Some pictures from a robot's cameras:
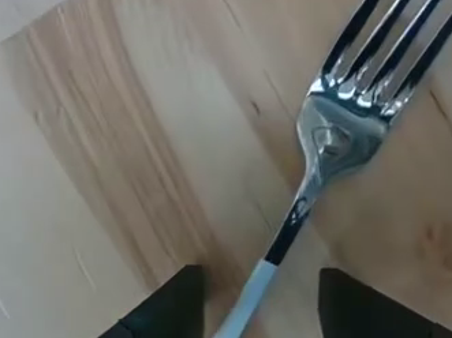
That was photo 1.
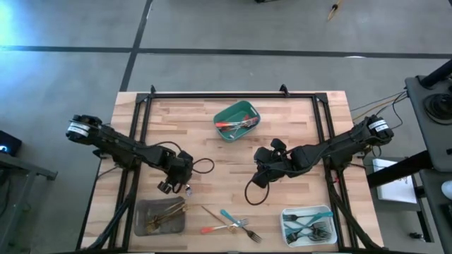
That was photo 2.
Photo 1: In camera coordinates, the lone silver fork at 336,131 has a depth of 0.099 m.
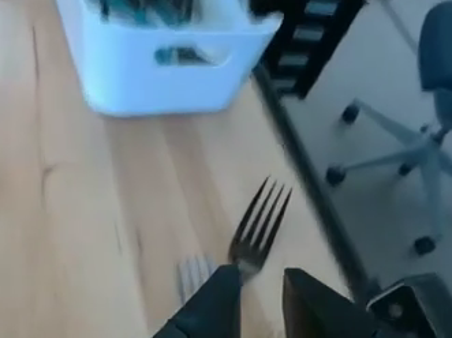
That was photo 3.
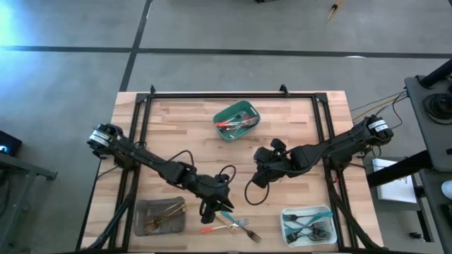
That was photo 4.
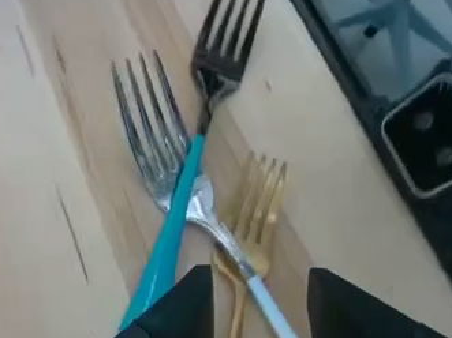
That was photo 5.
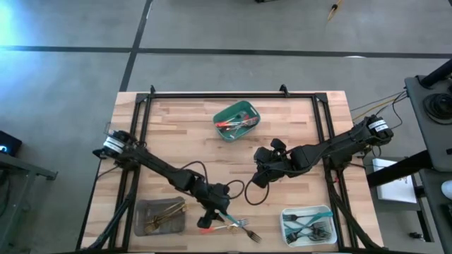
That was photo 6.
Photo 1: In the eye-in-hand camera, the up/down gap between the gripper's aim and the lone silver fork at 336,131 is 0.038 m up.
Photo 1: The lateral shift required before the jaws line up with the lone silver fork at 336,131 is 0.015 m to the right.
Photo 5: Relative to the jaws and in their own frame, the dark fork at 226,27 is 0.009 m to the left, 0.065 m up and 0.141 m forward.
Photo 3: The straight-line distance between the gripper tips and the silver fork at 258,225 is 0.199 m.
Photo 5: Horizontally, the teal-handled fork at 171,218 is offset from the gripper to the left.
